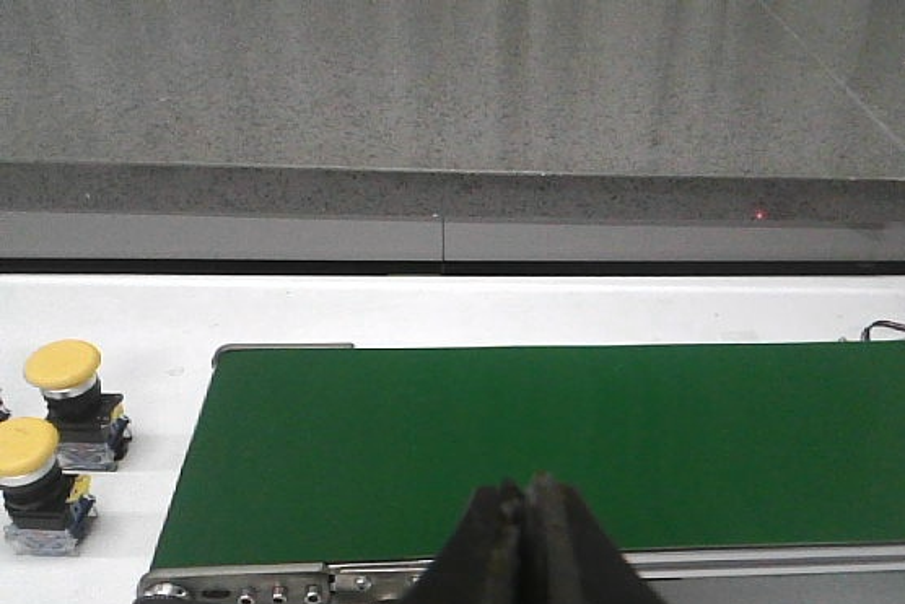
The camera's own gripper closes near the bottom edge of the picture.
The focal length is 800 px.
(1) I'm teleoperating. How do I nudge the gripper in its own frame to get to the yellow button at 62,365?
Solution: 24.4 centimeters left, 8.5 centimeters down and 31.4 centimeters forward
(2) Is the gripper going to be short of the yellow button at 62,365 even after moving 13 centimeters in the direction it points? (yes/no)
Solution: yes
